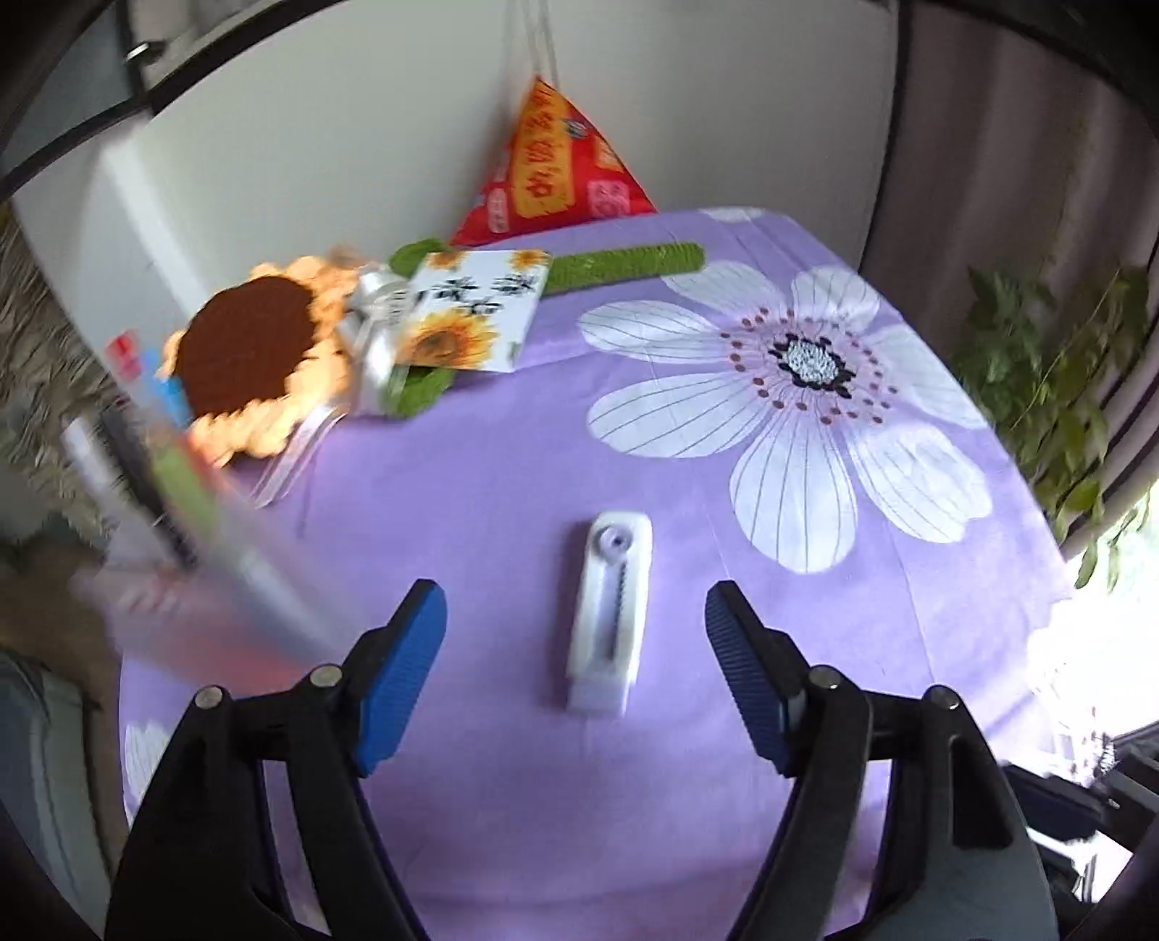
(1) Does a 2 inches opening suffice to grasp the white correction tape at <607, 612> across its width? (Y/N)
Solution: Y
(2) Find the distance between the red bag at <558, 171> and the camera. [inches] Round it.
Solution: 14 inches
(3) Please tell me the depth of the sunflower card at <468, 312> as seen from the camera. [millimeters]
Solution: 237 millimeters
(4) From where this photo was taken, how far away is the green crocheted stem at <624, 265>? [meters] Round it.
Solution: 0.27 meters
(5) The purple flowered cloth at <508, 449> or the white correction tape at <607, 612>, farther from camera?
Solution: The purple flowered cloth
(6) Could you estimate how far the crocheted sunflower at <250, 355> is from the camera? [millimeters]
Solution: 201 millimeters
